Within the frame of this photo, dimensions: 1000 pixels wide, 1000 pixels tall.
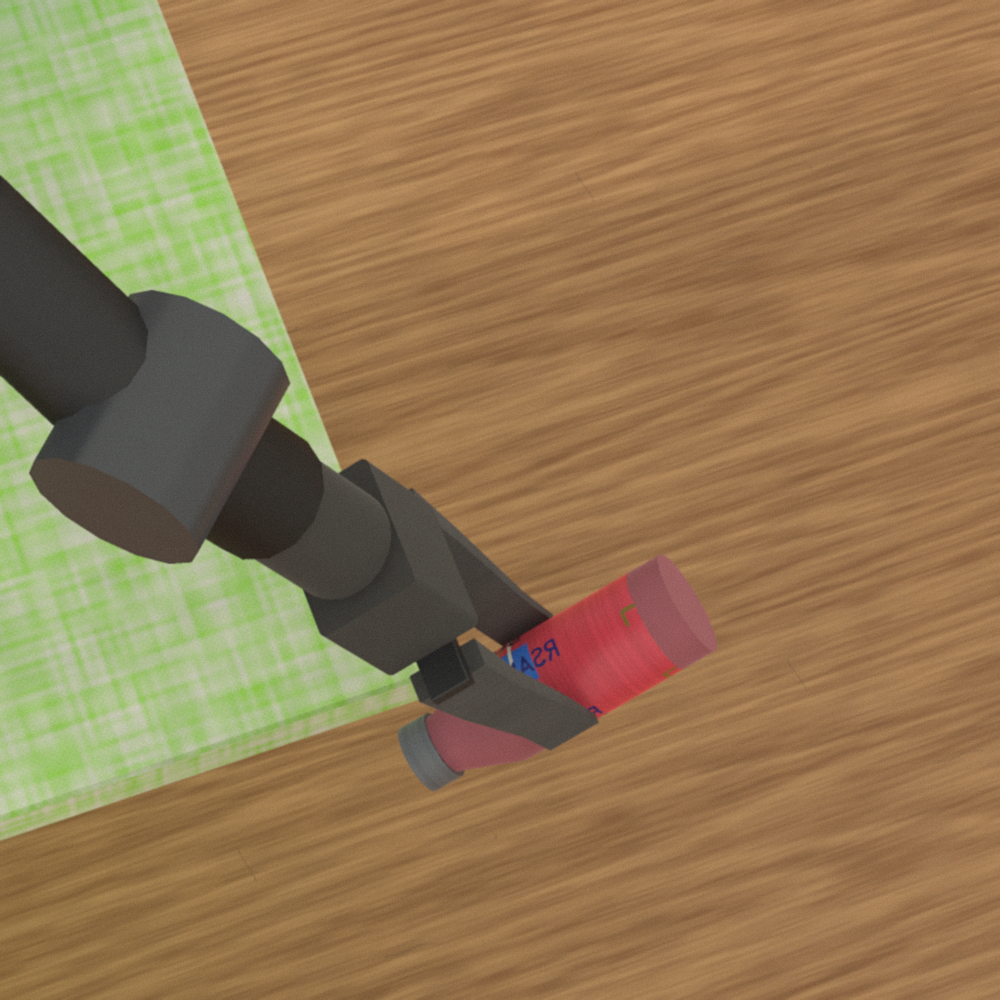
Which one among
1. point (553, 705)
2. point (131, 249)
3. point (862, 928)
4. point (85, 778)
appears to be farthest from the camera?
point (862, 928)

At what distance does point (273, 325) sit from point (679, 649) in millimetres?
295

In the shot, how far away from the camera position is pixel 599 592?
1384 mm

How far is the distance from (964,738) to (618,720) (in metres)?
0.230

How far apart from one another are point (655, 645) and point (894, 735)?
0.919 m

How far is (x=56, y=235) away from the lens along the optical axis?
1.120 meters

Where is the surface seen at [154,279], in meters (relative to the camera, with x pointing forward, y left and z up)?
(1.565, 0.159, 0.101)

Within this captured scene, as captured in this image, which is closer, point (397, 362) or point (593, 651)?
point (593, 651)

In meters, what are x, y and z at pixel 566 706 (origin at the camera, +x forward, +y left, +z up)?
(1.353, -0.026, -0.082)

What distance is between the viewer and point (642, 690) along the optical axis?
1.384m

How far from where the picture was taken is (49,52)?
1.608 meters

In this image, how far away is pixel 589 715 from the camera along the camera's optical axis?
1376 millimetres

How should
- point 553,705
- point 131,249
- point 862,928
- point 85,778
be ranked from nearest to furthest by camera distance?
point 553,705 < point 85,778 < point 131,249 < point 862,928

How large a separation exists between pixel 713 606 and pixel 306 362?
0.326m

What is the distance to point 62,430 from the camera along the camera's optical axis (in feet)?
3.660

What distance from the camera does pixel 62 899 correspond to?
2179 millimetres

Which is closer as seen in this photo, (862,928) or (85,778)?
(85,778)

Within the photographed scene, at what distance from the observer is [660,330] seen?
2364 mm

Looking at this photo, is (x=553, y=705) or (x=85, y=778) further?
(x=85, y=778)

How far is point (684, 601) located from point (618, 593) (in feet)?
0.090

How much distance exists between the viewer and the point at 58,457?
3.629 feet

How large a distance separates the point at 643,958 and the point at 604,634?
85.4 centimetres

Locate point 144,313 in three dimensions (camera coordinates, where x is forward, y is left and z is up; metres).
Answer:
(1.127, 0.118, 0.062)
